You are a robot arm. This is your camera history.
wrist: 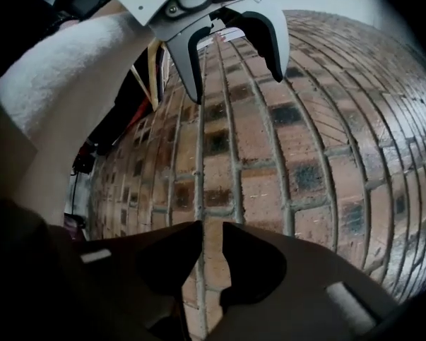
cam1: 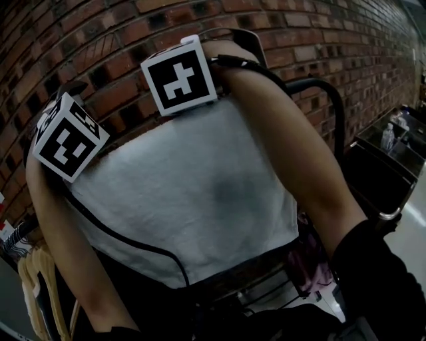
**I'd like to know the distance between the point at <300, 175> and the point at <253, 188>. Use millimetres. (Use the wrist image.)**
60

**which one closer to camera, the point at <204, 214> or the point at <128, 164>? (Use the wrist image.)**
point at <204, 214>

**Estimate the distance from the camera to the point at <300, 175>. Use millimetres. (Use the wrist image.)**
106

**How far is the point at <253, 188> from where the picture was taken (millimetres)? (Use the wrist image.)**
128

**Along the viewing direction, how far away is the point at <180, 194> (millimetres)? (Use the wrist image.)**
175

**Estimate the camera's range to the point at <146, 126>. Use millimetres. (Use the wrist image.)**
324

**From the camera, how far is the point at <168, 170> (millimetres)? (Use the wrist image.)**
206

